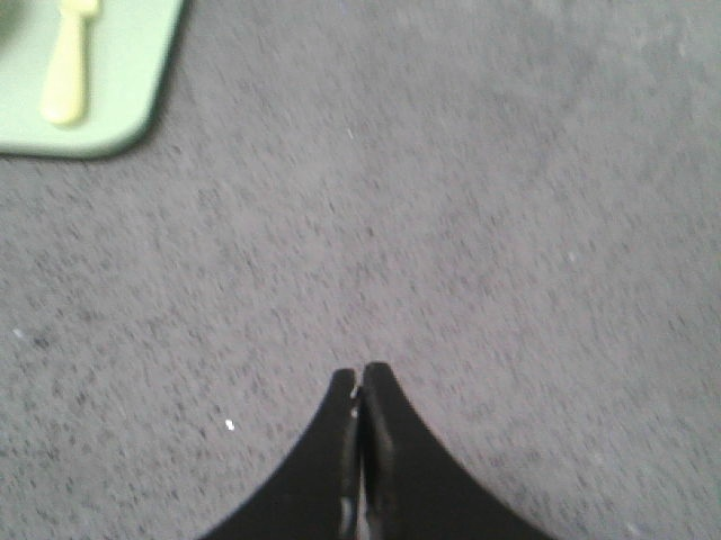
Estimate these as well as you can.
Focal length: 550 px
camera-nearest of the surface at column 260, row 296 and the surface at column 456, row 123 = surface at column 260, row 296
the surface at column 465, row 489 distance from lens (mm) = 70
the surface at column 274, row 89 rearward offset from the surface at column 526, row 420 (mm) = 124
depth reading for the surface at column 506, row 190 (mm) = 337
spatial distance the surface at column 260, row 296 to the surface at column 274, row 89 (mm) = 165
